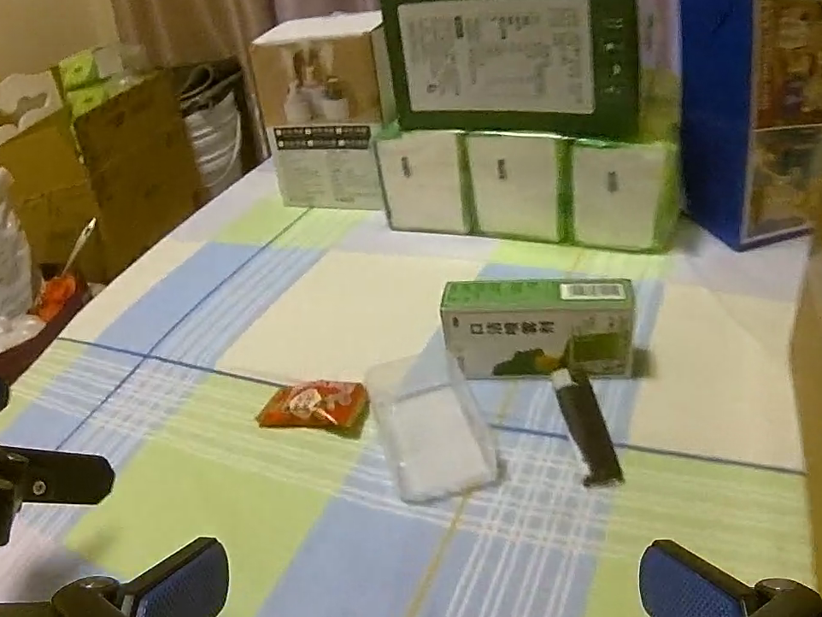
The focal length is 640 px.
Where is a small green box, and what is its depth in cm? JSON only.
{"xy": [518, 326], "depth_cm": 38.2}
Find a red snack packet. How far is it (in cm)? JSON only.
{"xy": [337, 407], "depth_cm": 39.7}
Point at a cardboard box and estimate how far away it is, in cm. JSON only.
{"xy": [802, 83], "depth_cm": 40.8}
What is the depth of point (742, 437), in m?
0.345
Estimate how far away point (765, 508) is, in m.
0.304
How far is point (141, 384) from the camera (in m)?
0.456
